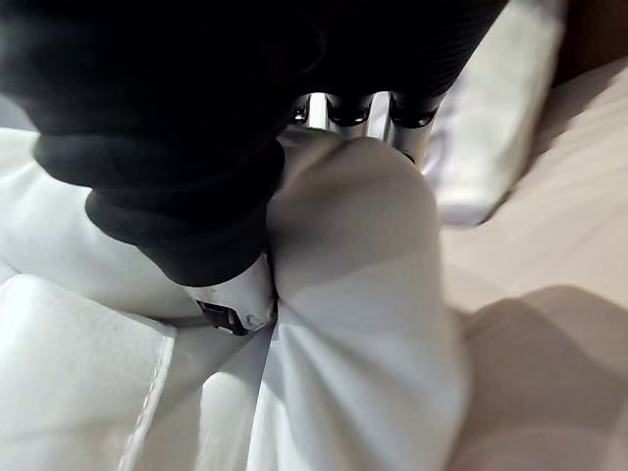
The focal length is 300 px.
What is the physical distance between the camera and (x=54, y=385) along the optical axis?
0.359 ft

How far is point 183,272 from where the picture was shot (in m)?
0.066

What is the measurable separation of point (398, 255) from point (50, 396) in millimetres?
135

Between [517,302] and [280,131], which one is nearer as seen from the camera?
[280,131]

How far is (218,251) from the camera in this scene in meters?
0.064

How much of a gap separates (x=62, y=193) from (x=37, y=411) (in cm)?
8.1

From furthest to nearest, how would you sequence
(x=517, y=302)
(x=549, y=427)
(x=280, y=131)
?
(x=517, y=302) > (x=549, y=427) > (x=280, y=131)

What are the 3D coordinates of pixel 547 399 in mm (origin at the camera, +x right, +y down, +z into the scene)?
(98, 62, 118)

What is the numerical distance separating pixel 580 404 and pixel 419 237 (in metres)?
0.101

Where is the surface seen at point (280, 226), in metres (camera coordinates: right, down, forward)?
(-0.007, -0.006, 0.081)

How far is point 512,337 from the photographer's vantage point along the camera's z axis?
0.141 meters

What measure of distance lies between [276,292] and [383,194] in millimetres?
44

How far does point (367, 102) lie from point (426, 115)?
1.9cm

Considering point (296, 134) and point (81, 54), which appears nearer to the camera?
point (81, 54)

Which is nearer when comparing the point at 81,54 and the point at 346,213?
the point at 81,54

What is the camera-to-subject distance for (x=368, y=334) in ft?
0.277

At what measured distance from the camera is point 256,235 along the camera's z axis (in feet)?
0.221

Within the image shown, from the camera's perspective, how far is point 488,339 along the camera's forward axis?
147mm

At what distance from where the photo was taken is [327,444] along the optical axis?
0.085 meters

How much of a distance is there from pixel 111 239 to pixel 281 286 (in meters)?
0.065

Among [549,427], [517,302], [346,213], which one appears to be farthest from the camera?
[517,302]

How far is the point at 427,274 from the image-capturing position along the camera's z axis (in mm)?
88

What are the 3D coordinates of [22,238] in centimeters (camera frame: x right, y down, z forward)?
(-11.2, -0.3, 11.6)
